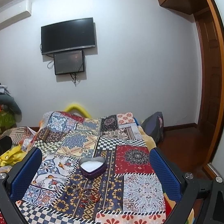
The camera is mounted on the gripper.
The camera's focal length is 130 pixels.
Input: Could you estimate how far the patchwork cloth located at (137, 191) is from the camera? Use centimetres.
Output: 31 centimetres
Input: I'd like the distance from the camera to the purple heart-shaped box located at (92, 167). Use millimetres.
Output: 415 millimetres
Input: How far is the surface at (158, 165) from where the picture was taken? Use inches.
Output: 4 inches
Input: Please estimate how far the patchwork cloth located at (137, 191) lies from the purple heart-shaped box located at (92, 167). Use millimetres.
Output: 184 millimetres
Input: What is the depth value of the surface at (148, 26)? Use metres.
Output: 1.44 metres
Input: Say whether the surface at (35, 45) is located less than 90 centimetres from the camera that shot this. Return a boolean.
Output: false
